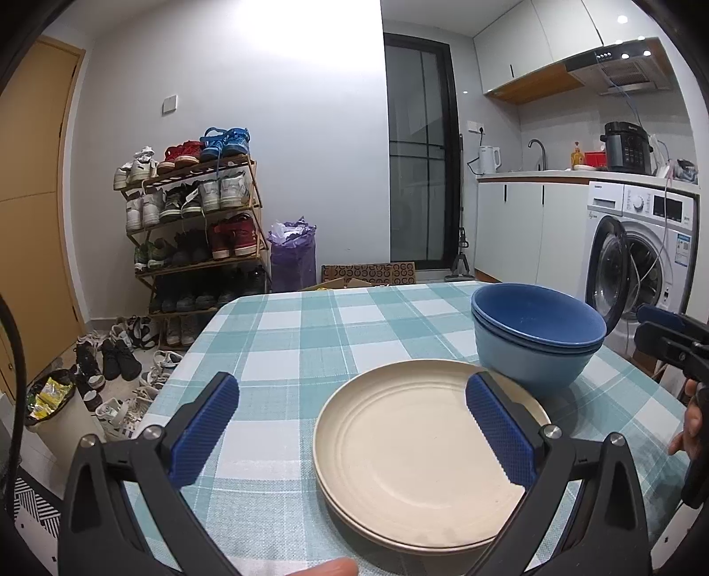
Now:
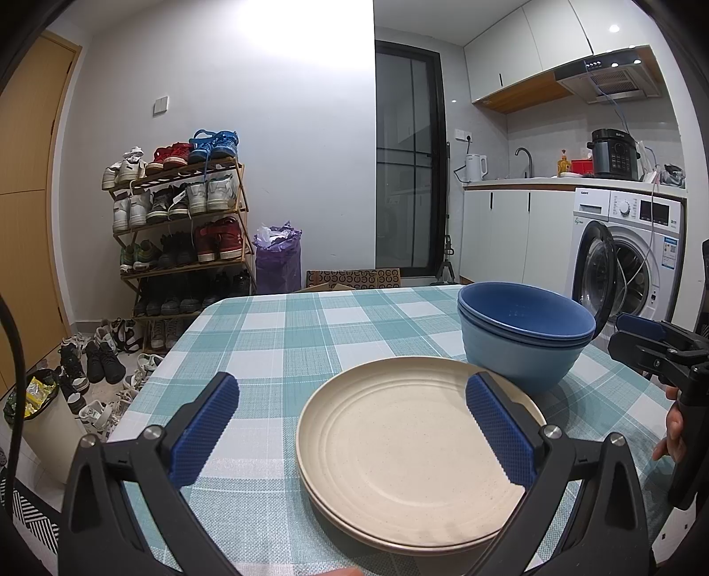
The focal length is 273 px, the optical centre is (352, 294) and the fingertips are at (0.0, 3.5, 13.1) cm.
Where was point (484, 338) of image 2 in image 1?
[496, 343]
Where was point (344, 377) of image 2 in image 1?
[361, 380]
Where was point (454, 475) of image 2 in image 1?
[461, 477]
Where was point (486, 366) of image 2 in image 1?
[498, 370]
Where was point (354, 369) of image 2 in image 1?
[370, 372]
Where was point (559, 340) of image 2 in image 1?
[568, 347]
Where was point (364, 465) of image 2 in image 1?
[377, 467]
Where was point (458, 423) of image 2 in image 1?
[467, 426]
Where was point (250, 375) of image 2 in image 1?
[267, 376]
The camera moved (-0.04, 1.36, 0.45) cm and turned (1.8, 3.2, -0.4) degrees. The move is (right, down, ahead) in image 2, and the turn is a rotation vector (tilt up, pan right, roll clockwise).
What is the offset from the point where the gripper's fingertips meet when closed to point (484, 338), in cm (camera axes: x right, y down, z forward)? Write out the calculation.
In image 1: (496, 343)
Lens distortion: too large to triangulate
Estimated depth ≈ 22.8 cm
Right of the camera ≈ 12.2 cm
Down from the camera ≈ 4.1 cm
Offset = (right, down, depth) - fingertips = (12.2, 4.1, 22.8) - (0.0, 3.5, 13.1) = (12.2, 0.6, 9.7) cm
Would the fingertips close on that exact spot? no
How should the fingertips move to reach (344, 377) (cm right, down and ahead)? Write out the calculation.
In image 1: (361, 380)
Lens distortion: small
With the camera's turn undone = (361, 380) rotated by (-1.8, -3.2, 0.4) degrees = (345, 390)
Parallax in y = 390 - 377 = 13 px
Pixels from centre = 390 - 294 = 96 px
Depth = (focal length × move down - pixels from centre × move ahead) / parallax = (273 × 1.36 - 96 × 0.45) / 13 = (371.28 - 43.2) / 13 = 328.08 / 13 = 25.2 cm
Right of the camera ≈ -0.7 cm
Down from the camera ≈ 7.9 cm
Offset = (right, down, depth) - fingertips = (-0.7, 7.9, 25.2) - (0.0, 3.5, 13.1) = (-0.7, 4.4, 12.1) cm
Would the fingertips close on that exact spot? no
